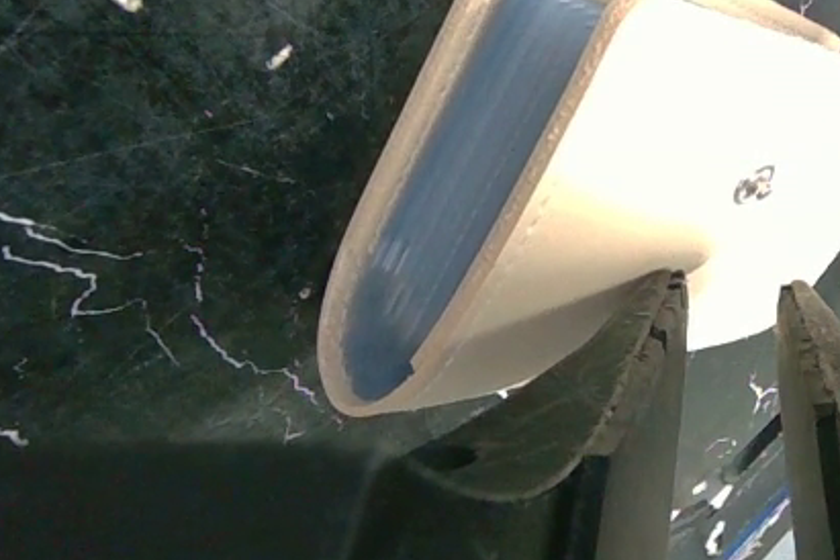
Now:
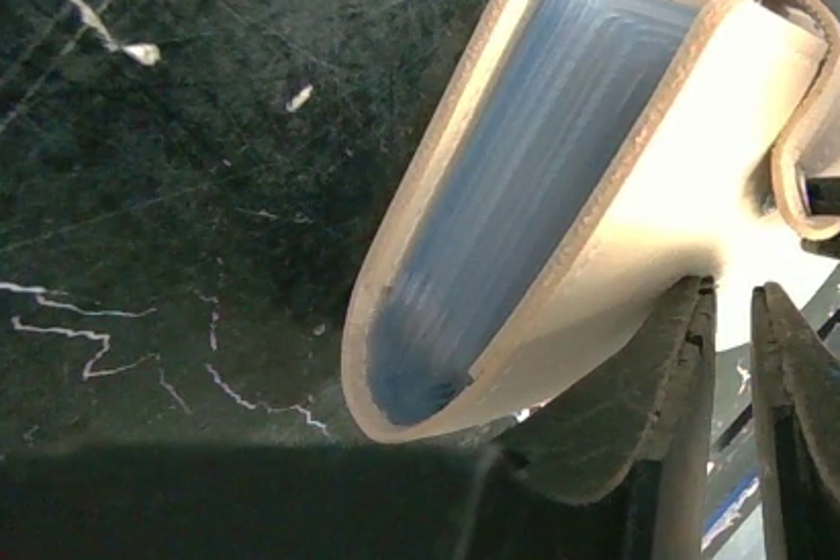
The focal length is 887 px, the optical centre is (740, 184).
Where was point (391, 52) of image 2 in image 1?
[368, 19]
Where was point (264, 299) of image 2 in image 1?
[248, 255]
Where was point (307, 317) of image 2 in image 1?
[292, 279]
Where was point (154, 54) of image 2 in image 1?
[136, 1]
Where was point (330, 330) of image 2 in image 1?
[314, 294]
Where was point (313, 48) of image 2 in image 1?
[292, 8]
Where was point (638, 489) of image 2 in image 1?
on the gripper
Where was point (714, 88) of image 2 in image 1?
[674, 57]
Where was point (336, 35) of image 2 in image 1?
out of view
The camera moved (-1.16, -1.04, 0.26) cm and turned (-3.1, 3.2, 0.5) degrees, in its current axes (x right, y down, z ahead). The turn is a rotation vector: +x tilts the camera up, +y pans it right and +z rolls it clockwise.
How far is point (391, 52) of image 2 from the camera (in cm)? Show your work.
In image 1: (368, 19)
Lens distortion: small
Without the rotation = (368, 19) rotated by (3.1, -3.2, -0.5) degrees = (302, -33)
Parallax in x = 302 - 391 = -89 px
Pixels from centre = 302 - 740 = -438 px
Depth = (focal length * move right - pixels from centre * move ahead) / parallax = (887 * (-1.16) - (-438) * 0.26) / (-89) = (-1028.92 - (-113.88)) / (-89) = -915.04 / (-89) = 10.3 cm
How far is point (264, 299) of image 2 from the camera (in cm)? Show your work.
In image 1: (248, 255)
Lens distortion: small
Without the rotation = (248, 255) rotated by (3.1, -3.2, -0.5) degrees = (183, 213)
Parallax in y = 213 - 299 = -86 px
Pixels from centre = 213 - 184 = 29 px
Depth = (focal length * move down - pixels from centre * move ahead) / parallax = (887 * (-1.04) - 29 * 0.26) / (-86) = (-922.48 - 7.54) / (-86) = -930.02 / (-86) = 10.8 cm
